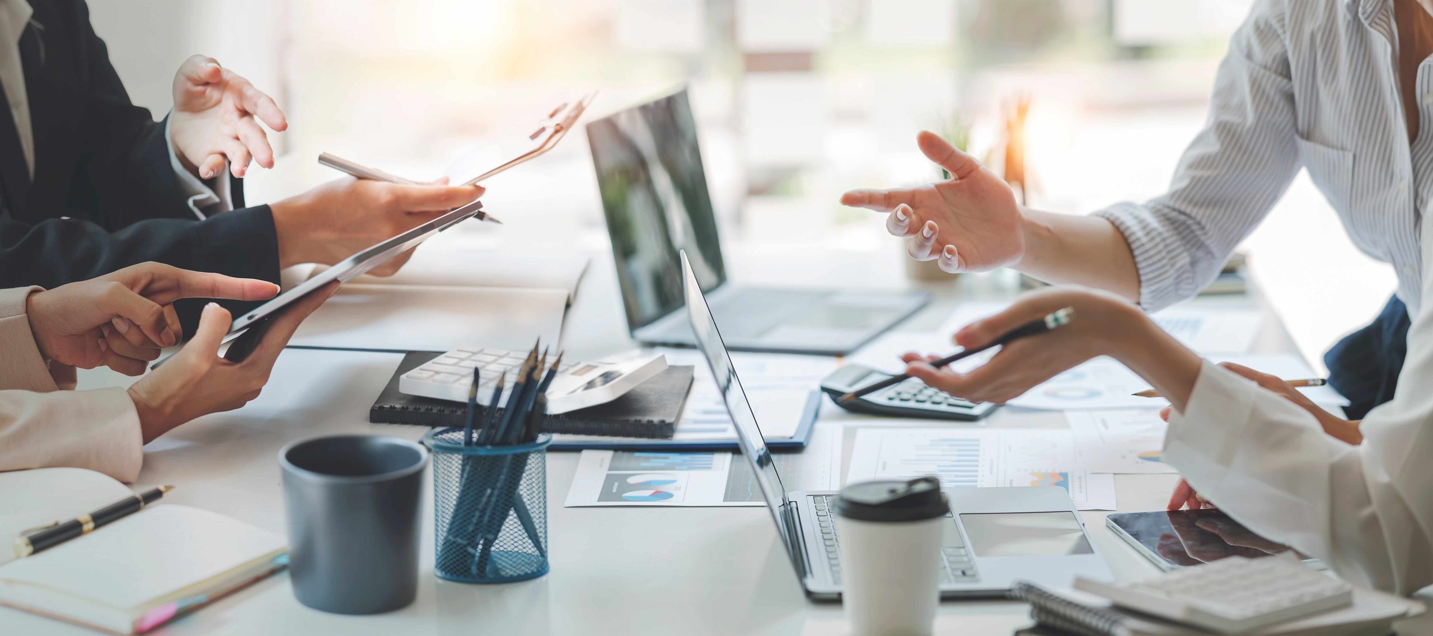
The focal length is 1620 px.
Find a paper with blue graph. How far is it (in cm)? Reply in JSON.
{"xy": [698, 475], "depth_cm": 127.5}
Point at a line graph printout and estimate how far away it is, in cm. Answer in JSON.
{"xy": [982, 462], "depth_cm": 130.5}
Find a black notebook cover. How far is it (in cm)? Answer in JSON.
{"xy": [598, 420], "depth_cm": 134.7}
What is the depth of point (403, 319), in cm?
156.4
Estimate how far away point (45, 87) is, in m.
1.419
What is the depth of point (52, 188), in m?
1.432
